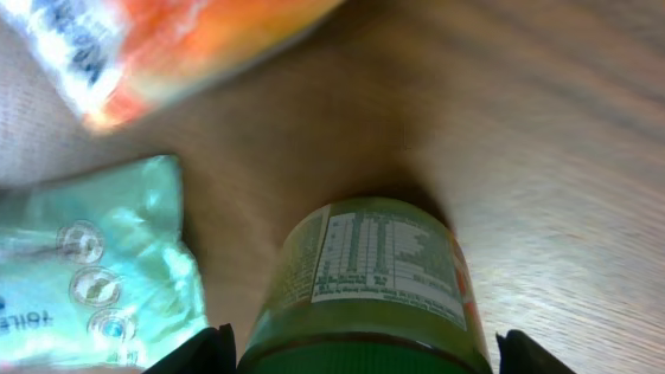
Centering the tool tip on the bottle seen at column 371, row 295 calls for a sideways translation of 0.4 centimeters right.
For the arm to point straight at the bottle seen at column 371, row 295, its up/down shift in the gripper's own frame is 2.0 centimeters up.
